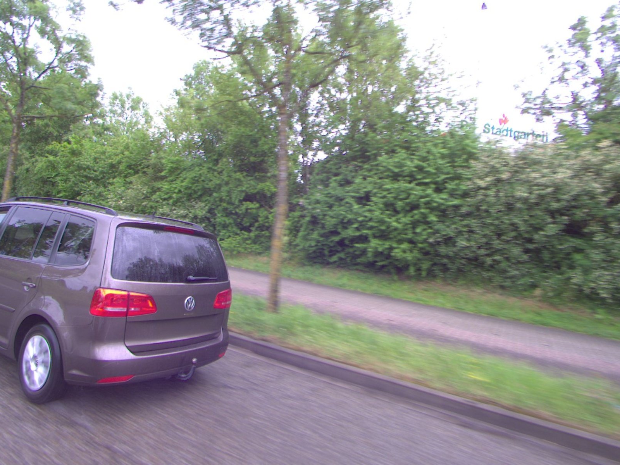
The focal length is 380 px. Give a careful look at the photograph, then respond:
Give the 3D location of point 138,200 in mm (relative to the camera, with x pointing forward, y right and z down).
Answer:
(17997, -8247, -1450)

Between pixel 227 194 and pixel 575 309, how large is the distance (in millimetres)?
12509

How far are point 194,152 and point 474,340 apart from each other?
15898 mm

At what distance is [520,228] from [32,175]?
25860 mm

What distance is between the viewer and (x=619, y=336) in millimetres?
8939

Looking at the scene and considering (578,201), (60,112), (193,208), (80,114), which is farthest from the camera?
(193,208)

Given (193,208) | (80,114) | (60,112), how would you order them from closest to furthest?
(80,114) < (60,112) < (193,208)

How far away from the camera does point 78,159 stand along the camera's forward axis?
831 inches

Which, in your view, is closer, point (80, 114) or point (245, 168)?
point (80, 114)

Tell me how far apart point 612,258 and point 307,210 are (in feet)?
29.2

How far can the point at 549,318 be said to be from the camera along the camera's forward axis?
32.4 ft

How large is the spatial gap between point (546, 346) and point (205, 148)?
15.8m

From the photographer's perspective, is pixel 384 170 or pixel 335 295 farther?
pixel 384 170

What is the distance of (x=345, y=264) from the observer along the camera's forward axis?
13.8 metres

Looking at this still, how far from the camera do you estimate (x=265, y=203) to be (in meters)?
16.4

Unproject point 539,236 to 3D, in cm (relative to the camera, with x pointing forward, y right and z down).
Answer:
(1082, 628, 13)

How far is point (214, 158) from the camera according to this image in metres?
17.9

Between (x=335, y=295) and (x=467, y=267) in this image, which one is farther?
(x=467, y=267)

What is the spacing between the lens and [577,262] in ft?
34.3

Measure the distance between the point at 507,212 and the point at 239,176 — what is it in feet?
32.1

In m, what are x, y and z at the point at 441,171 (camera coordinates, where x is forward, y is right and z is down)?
(11.97, 4.00, -1.81)

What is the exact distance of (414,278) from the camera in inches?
498

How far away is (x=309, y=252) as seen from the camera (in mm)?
14240
